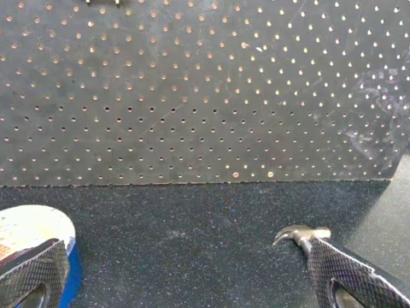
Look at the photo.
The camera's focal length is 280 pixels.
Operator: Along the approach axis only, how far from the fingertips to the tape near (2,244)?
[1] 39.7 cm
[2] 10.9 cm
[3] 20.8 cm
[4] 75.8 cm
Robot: [2]
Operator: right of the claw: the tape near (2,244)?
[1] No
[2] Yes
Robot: [1]
